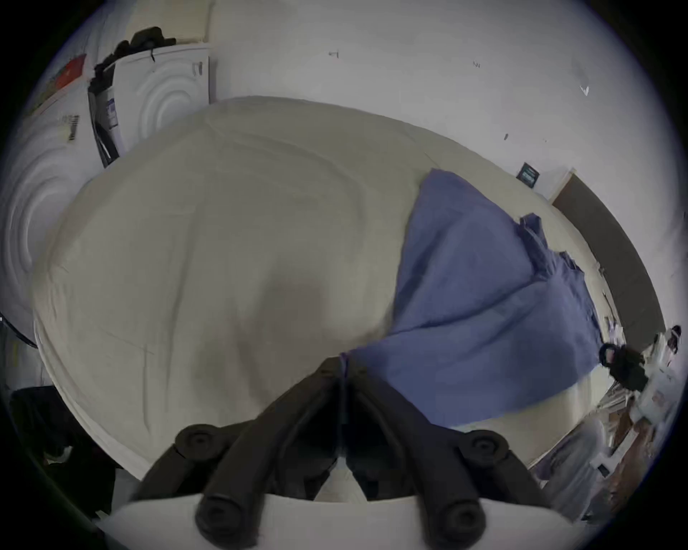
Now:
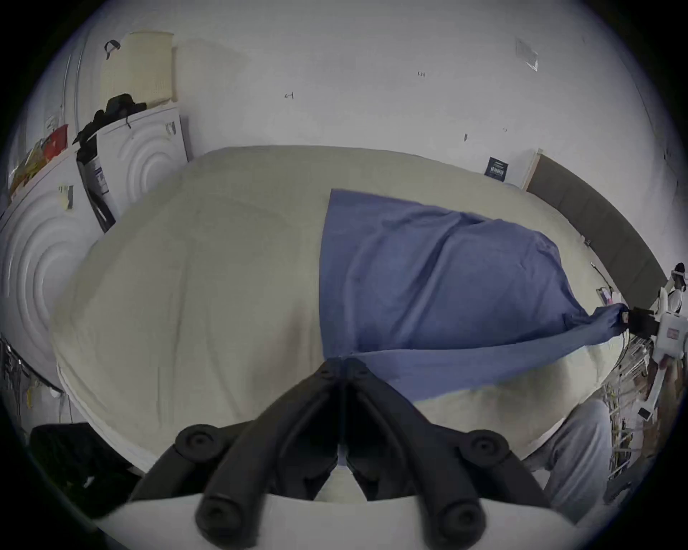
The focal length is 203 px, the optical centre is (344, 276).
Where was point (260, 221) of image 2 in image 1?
[301, 161]
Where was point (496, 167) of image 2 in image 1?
[528, 173]
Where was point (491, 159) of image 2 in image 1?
[525, 165]
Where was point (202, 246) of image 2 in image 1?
[222, 177]
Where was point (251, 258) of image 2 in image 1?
[290, 199]
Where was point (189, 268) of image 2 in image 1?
[199, 201]
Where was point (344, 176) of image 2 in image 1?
[391, 140]
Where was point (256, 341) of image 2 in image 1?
[298, 314]
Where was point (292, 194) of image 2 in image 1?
[337, 143]
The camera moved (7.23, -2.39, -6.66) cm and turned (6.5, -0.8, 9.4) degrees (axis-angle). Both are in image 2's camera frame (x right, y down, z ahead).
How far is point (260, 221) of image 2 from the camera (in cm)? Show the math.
Same point in image 1: (301, 161)
Lens distortion: too large to triangulate
Estimated depth ≈ 35.0 cm
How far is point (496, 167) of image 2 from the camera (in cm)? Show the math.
Same point in image 1: (528, 173)
Lens distortion: too large to triangulate
Estimated depth ≈ 95.1 cm
